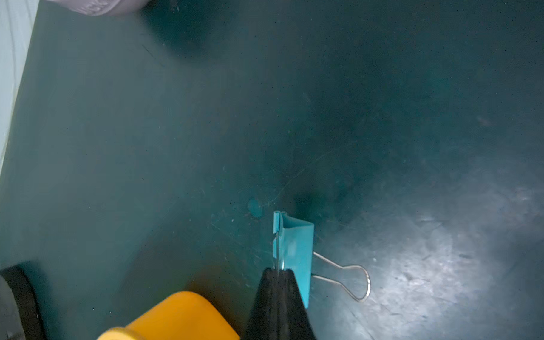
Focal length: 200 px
depth at the surface at <259, 187> ... 0.164 metres.
estimated depth of the surface at <318, 209> ... 0.149 metres.
the surface at <241, 139> ↔ the surface at <163, 25> distance ... 0.128 metres.
lens-to-surface at <313, 177> distance ... 0.148 metres.
range to the surface at <163, 25> ... 0.185 metres.
the surface at <35, 138> distance from viewpoint ... 0.288 metres.
